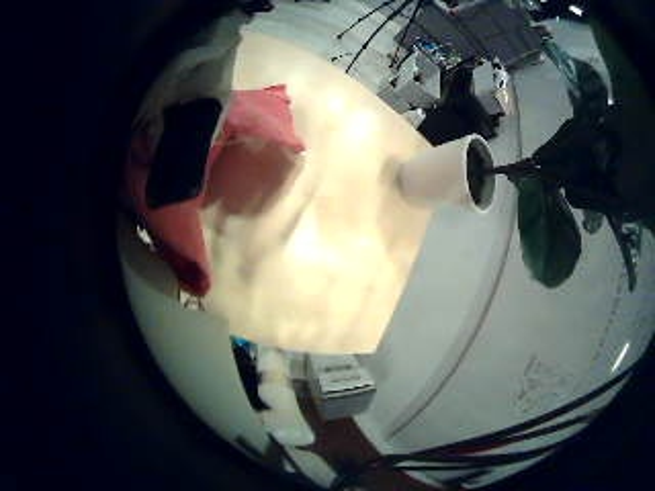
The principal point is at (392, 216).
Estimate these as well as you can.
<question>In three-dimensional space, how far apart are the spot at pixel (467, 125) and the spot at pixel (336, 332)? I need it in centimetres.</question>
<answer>141.1 centimetres</answer>
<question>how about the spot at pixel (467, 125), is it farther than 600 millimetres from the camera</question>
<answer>yep</answer>
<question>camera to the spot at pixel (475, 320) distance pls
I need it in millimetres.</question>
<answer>614 millimetres</answer>
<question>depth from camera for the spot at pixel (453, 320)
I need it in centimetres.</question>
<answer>69.1 centimetres</answer>
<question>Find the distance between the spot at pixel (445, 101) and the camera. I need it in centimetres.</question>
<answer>91.5 centimetres</answer>
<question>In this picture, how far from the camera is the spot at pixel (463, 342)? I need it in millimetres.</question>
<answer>597 millimetres</answer>
